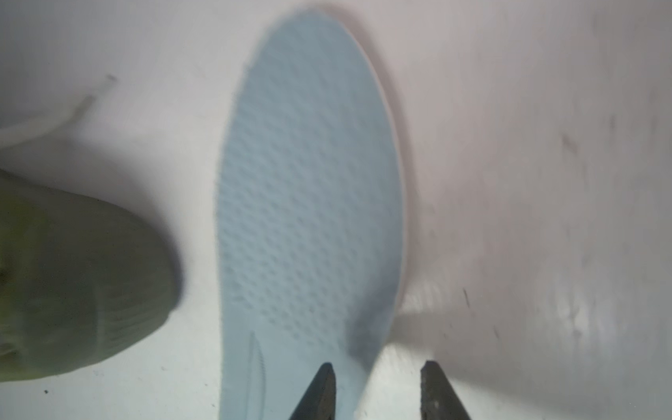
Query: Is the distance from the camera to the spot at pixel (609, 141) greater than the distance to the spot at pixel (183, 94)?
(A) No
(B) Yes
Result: A
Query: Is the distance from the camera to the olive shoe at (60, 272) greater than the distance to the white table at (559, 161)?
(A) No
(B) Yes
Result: B
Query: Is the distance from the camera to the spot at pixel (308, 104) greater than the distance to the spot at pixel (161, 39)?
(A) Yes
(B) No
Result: B
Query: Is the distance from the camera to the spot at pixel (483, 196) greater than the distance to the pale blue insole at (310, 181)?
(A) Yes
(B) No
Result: B
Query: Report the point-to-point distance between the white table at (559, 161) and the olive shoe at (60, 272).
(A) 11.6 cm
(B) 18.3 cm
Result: B
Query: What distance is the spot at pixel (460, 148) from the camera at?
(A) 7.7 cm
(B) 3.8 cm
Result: A
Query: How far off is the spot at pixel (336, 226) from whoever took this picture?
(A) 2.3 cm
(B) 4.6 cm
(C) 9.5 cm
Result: C
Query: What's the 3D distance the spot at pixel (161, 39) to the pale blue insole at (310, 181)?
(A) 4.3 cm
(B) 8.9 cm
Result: B
